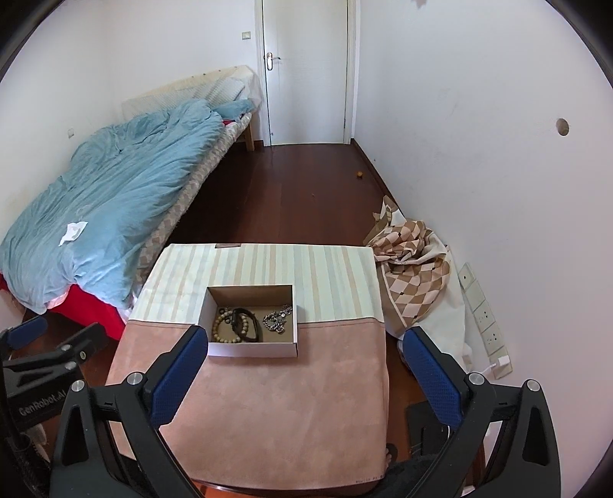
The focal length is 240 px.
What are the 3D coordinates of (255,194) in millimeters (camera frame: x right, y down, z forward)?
(-358, -481, 1642)

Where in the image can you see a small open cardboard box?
(293, 324)

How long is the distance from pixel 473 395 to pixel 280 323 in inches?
16.57

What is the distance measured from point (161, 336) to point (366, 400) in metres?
0.44

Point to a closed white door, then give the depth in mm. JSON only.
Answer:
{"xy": [307, 73], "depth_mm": 1757}

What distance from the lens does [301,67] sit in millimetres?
1704

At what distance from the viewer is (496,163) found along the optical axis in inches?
20.11

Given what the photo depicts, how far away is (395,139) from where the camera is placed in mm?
1268

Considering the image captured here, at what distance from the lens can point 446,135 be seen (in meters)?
0.75

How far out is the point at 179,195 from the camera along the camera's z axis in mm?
811

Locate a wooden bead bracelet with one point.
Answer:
[218, 326]

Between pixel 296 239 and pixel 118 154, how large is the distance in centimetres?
152.5

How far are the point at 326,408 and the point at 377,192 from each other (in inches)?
62.81

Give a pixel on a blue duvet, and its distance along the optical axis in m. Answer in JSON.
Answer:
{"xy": [107, 184], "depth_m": 0.742}

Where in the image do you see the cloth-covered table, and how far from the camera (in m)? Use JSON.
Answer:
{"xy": [276, 402], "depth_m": 0.353}

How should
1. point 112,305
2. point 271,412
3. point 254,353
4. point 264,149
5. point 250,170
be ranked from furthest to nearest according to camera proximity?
point 264,149
point 250,170
point 112,305
point 254,353
point 271,412

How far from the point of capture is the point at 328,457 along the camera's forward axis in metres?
0.28

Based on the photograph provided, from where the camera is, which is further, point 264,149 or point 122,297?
point 264,149

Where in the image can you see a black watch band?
(245, 324)

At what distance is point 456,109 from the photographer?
2.079 feet

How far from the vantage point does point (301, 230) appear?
4.463ft

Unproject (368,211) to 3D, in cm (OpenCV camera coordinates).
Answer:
(41.9, -32.0, 148.9)

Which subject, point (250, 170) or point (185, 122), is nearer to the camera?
point (185, 122)
